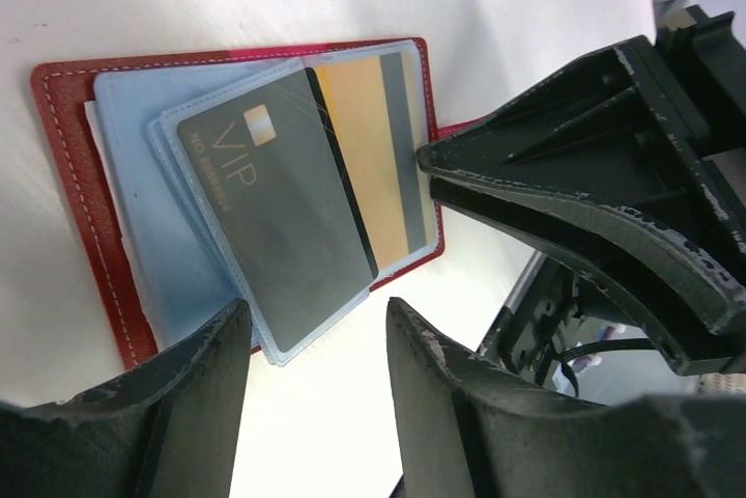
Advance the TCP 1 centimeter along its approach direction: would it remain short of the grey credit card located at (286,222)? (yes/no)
yes

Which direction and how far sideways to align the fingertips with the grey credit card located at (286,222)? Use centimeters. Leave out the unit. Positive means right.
-1.1

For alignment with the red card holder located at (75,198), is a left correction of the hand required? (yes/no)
yes

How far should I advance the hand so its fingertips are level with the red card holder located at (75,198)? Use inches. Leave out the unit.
0.4

